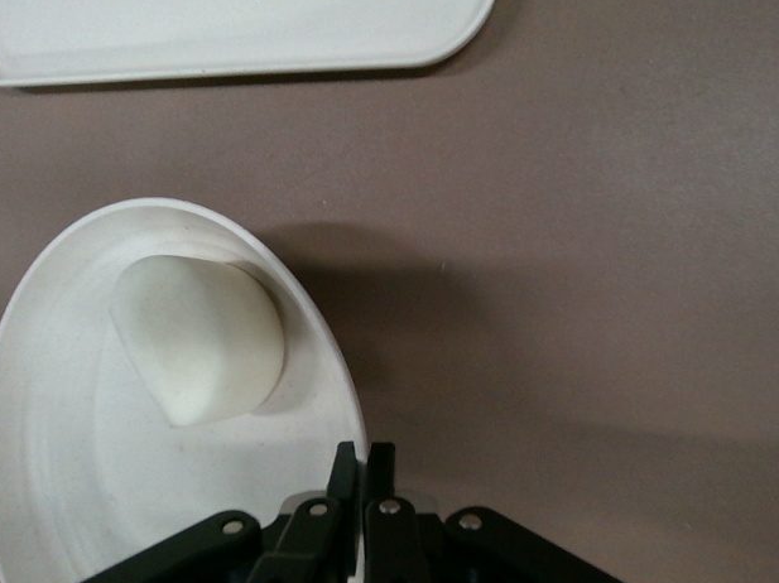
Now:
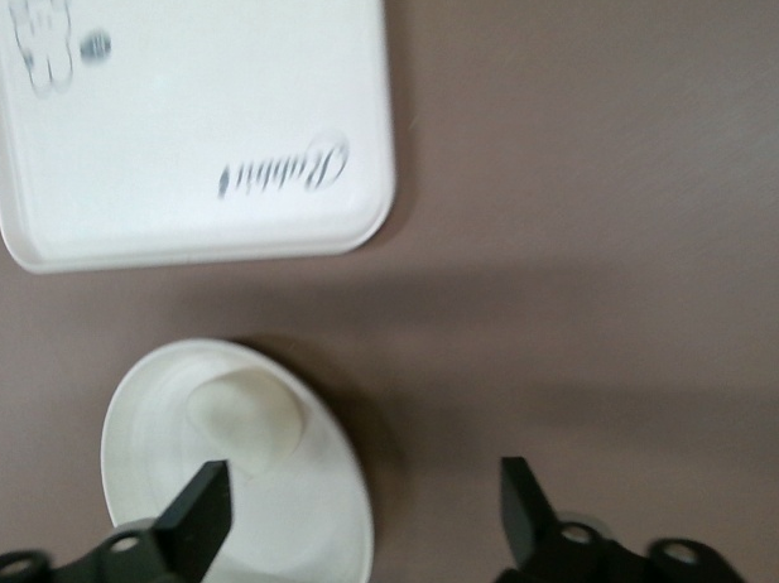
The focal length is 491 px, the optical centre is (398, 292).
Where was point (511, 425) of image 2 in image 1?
[603, 317]
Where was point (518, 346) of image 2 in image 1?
[628, 214]
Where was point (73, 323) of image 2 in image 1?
[35, 166]
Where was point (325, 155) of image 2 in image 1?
out of view
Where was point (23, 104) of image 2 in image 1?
out of view
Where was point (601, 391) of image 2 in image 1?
[731, 277]
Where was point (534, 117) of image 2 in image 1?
out of view
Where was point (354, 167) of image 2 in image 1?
out of view
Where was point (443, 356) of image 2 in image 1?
[525, 223]
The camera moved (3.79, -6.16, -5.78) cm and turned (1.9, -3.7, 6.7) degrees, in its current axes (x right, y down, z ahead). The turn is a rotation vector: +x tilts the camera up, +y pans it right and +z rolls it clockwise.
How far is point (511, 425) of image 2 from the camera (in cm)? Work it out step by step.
In image 1: (603, 317)
Lens distortion: small
Corrected for the turn = (603, 317) rotated by (-1.9, 3.7, -6.7) degrees = (644, 308)
Shift in x = 644 - 511 = 133 px
Pixels from centre = 644 - 398 = 246 px
Depth = (focal length * move right - pixels from centre * move ahead) / shift = (491 * 3.79 - 246 * (-5.78)) / 133 = (1860.89 - (-1421.88)) / 133 = 3282.77 / 133 = 24.7 cm
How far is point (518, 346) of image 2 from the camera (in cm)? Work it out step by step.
In image 1: (628, 214)
Lens distortion: small
Corrected for the turn = (628, 214) rotated by (-1.9, 3.7, -6.7) degrees = (656, 199)
Shift in y = 199 - 346 = -147 px
Pixels from centre = 199 - 292 = -93 px
Depth = (focal length * move down - pixels from centre * move ahead) / shift = (491 * (-6.16) - (-93) * (-5.78)) / (-147) = (-3024.56 - 537.54) / (-147) = -3562.1 / (-147) = 24.2 cm
